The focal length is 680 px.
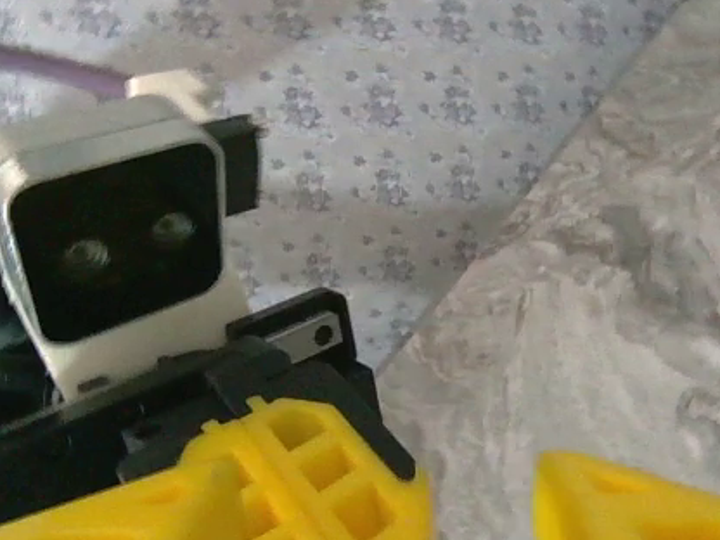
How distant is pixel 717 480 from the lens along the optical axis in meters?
0.384

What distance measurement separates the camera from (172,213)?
145 millimetres

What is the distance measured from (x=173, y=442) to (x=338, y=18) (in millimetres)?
588

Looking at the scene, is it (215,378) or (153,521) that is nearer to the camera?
(153,521)

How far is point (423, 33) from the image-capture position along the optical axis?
68.8 centimetres

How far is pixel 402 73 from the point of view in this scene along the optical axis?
0.694 m

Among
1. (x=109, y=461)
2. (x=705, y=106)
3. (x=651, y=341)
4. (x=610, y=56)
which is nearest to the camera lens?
(x=109, y=461)

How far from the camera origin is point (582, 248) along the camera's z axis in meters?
0.585

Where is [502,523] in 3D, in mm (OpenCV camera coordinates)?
(101, 178, 482)

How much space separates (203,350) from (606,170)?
21.08 inches

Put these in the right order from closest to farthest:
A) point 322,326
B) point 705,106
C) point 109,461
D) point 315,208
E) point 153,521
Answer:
point 153,521 < point 109,461 < point 322,326 < point 705,106 < point 315,208

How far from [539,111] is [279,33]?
12.06 inches

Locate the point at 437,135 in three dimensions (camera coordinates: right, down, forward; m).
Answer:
(0.084, -0.146, 0.726)

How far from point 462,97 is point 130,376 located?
61.6 cm

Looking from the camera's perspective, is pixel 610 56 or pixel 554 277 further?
pixel 610 56

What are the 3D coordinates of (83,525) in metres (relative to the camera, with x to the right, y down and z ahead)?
(-0.030, 0.027, 0.075)

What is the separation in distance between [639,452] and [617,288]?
14.3 cm

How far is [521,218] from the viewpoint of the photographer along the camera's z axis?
26.77 inches

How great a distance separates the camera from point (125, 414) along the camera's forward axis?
153 mm

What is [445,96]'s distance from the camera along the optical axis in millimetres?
715

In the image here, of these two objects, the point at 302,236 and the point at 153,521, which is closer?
the point at 153,521

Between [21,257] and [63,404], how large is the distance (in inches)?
1.63

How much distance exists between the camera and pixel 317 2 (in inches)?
25.47
